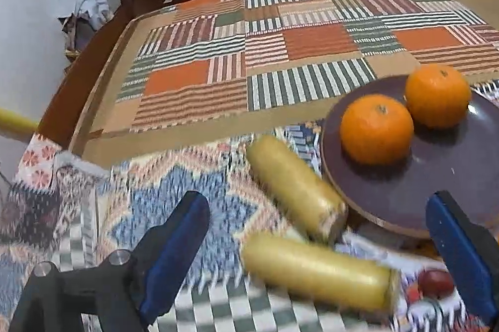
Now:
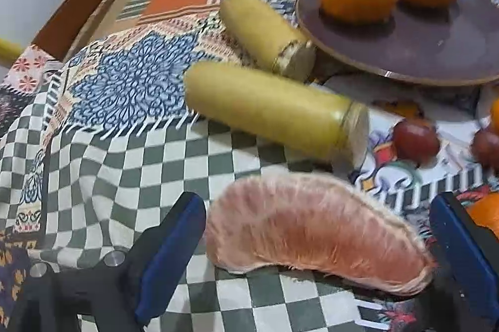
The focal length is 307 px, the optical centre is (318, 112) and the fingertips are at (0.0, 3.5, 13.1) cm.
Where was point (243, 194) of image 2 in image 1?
out of view
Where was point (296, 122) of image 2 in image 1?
[347, 293]
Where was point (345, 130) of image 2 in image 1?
[388, 298]
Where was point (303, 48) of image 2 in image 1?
[339, 215]
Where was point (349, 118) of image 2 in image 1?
[390, 288]
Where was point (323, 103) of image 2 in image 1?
[368, 275]
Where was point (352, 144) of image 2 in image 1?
[392, 304]
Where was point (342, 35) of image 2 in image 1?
[365, 179]
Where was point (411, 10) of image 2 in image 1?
[425, 130]
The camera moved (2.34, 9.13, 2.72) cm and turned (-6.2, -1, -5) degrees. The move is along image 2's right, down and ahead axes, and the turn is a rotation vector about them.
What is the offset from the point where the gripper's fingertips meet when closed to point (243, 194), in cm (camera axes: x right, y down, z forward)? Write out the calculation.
Match in image 1: out of view, so can't triangulate
Depth by eye ~ 12.9 cm
Right of the camera ~ -3.3 cm
Down from the camera ~ 3.6 cm
Offset = (right, down, depth) - fingertips = (-3.3, 3.6, 12.9) - (0.0, 3.5, 13.1) = (-3.3, 0.1, -0.2) cm
Is that point where the fingertips would close? maybe
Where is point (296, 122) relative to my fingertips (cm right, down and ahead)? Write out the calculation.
Match in image 1: (347, 293)
Lens distortion: too large to triangulate
Depth by eye ~ 14.9 cm
Right of the camera = (x - centre x) * depth / focal length = (296 - 318) * 14.9 / 307 = -1.1 cm
Down from the camera = (y - centre y) * depth / focal length = (122 - 112) * 14.9 / 307 = 0.5 cm
Offset = (right, down, depth) - fingertips = (-1.1, 0.5, 14.9) - (0.0, 3.5, 13.1) = (-1.1, -3.0, 1.8) cm
Is that point where the fingertips would close? no
